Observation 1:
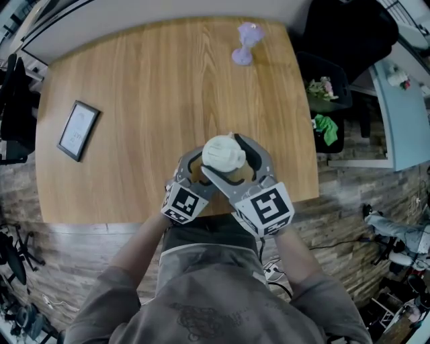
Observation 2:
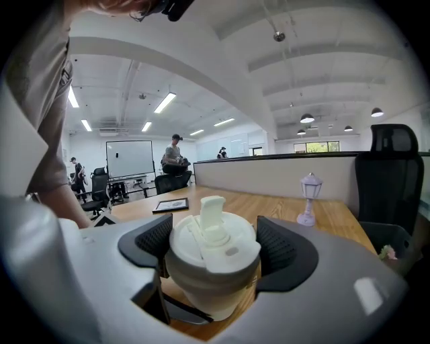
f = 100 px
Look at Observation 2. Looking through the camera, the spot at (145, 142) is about 2.46m away.
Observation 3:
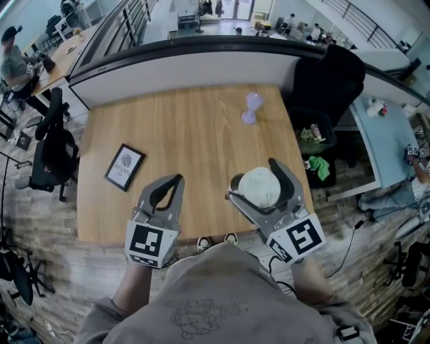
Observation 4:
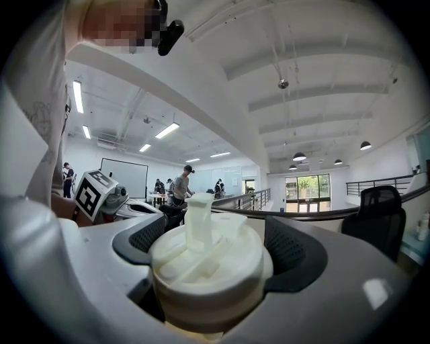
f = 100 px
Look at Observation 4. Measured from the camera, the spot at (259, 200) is 4.20m away.
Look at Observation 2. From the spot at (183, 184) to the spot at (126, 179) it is 2.09m.
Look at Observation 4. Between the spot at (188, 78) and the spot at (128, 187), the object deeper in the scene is the spot at (128, 187).
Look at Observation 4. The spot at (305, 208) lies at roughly 5.20m from the camera.
